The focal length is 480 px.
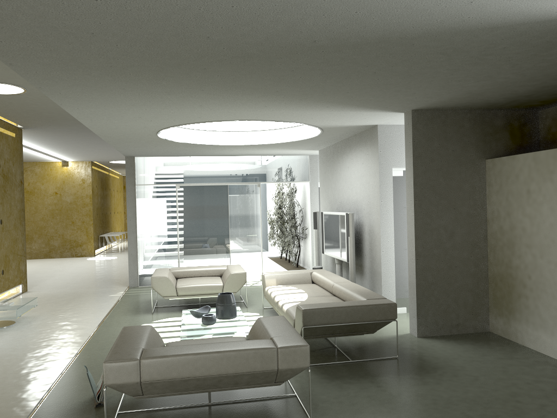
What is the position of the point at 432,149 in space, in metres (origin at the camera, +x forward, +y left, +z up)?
(5.76, -1.84, 0.71)

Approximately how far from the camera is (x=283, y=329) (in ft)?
13.3

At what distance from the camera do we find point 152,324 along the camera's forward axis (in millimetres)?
6758

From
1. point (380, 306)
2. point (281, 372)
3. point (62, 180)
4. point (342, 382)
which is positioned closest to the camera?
point (281, 372)

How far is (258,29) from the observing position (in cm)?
295

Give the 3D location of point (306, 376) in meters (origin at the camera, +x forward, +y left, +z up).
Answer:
(4.53, -0.26, -1.58)

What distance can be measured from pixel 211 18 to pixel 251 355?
2293mm

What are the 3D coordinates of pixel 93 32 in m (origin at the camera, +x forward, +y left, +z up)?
(2.94, 1.12, 1.07)

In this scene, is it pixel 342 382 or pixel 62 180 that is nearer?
pixel 342 382

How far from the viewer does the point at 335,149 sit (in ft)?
28.6

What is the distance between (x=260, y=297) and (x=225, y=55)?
5698 millimetres

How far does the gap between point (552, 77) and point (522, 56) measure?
88 centimetres

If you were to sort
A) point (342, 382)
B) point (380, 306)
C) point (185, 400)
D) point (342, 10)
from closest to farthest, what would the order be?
point (342, 10) < point (185, 400) < point (342, 382) < point (380, 306)

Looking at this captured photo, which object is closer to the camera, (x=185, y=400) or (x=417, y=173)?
(x=185, y=400)

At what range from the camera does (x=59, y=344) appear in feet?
19.3

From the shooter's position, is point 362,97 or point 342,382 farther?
point 362,97

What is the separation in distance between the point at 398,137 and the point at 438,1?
4.25m

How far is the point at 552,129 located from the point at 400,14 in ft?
13.0

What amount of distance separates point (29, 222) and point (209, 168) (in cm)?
926

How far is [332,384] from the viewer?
14.2 ft

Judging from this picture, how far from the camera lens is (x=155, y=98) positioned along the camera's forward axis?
473 cm

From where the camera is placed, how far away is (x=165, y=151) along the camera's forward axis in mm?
9170

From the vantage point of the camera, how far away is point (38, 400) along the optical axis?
4.15 m
